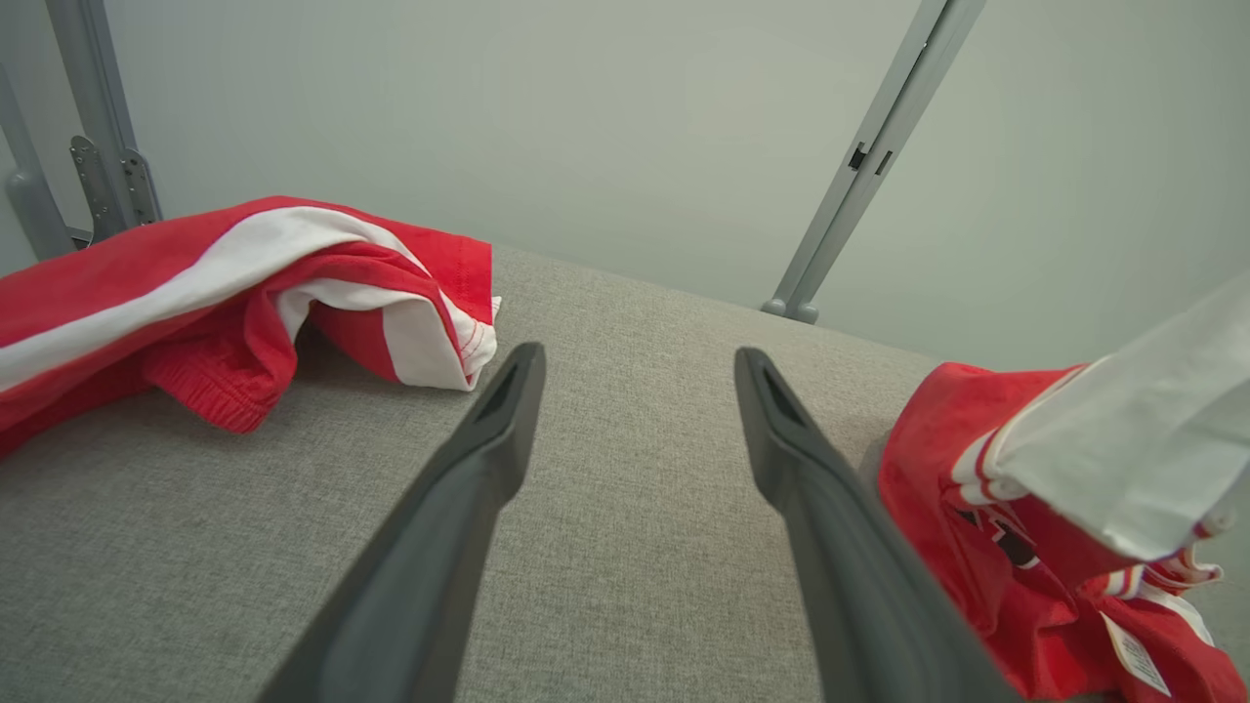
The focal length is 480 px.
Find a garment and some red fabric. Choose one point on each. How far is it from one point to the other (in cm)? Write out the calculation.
Garment: pixel (171, 310), depth ≈ 16.5 cm
Red fabric: pixel (215, 354), depth ≈ 19.6 cm
Offset in the image plane ≈ 2.0 cm
Depth offset = 19.6 - 16.5 = 3.1 cm
Distance = √(offset in the image plane² + depth offset²) = √(2.0² + 3.1²) = 3.7 cm
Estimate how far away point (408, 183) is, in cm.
59.7
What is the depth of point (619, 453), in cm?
26.0
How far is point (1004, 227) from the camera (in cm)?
70.3
